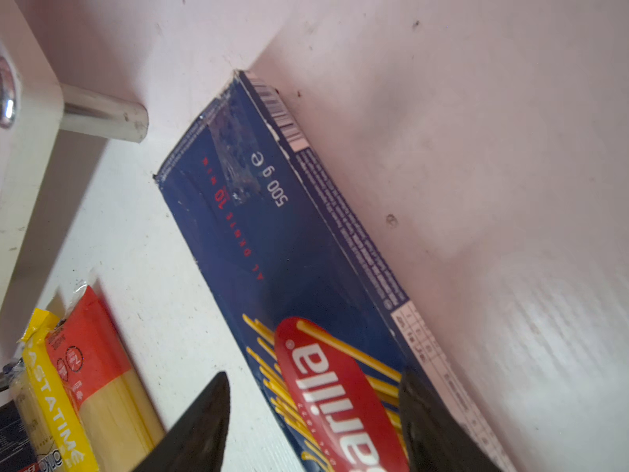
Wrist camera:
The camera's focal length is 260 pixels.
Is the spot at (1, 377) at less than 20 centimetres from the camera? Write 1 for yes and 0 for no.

0

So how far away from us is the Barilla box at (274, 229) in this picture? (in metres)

0.108 metres, roughly.

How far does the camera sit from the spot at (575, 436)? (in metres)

Approximately 0.096 metres.

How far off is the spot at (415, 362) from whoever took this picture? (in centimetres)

That's 9.4 centimetres.

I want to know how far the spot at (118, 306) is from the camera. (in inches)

The spot at (118, 306) sits about 9.0 inches away.

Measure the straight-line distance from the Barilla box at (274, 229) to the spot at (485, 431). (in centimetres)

approx 11.0 centimetres

